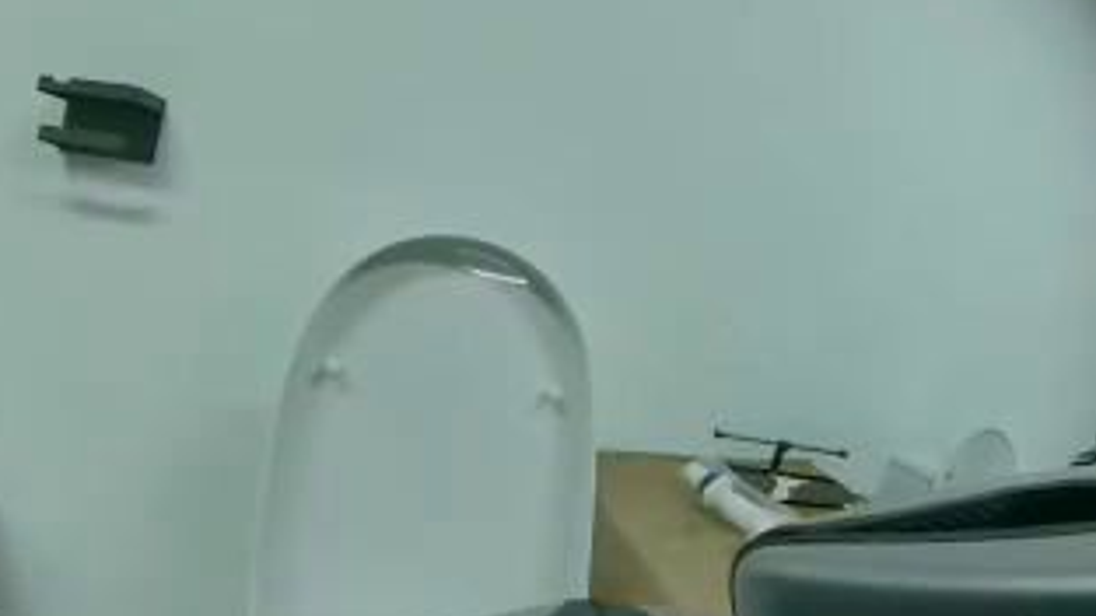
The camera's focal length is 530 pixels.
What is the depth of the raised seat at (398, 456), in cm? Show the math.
True span ~ 37.0 cm
Opposite edges: (266, 451), (591, 464)
Span in the image = sqrt((591 - 266)**2 + (464 - 451)**2) = 325 px
Distance = focal length * true span / span in the image = 530 * 37.0 / 325 = 60.3 cm
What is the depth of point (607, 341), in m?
0.915
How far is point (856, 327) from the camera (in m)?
1.095
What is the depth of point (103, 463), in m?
0.677
